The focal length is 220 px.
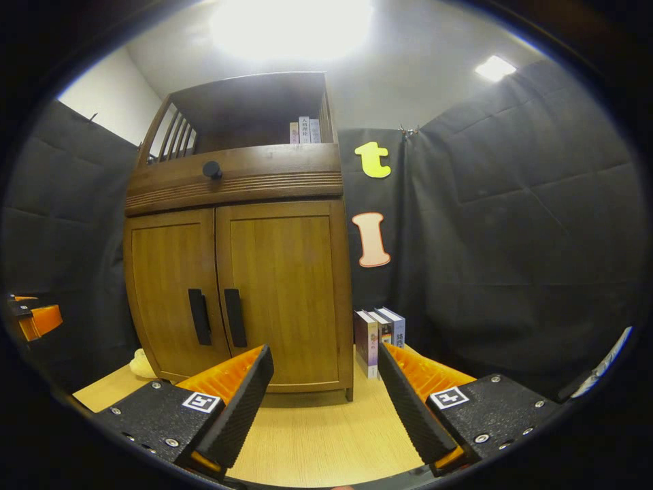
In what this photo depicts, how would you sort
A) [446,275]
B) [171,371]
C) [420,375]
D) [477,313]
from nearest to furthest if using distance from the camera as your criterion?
[420,375] → [171,371] → [477,313] → [446,275]

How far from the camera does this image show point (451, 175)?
0.88 meters

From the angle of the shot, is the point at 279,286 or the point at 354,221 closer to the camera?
the point at 279,286

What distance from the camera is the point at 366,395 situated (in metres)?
0.52

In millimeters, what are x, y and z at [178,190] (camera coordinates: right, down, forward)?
(-351, -151, 420)

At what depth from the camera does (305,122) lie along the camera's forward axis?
747 mm

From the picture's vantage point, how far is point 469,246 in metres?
0.77

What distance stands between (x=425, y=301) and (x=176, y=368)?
108.5 centimetres

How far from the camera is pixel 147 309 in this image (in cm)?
39.1

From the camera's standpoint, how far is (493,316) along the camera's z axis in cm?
60.5

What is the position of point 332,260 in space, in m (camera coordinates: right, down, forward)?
(0.014, 0.039, 0.464)

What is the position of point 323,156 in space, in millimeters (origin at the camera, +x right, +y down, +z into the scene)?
(-7, -237, 482)

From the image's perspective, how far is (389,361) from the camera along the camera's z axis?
0.393ft

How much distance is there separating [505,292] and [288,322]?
2.444 feet

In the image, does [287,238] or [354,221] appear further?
[354,221]

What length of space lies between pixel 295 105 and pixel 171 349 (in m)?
1.06

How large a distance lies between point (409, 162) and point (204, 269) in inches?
50.90

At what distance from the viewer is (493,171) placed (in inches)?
25.33

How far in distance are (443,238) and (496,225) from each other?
29.6 centimetres

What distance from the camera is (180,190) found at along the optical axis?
42.1cm

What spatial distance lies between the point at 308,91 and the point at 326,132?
0.967 ft

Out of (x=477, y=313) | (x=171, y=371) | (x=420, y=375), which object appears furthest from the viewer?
(x=477, y=313)

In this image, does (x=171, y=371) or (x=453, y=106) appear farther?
(x=453, y=106)
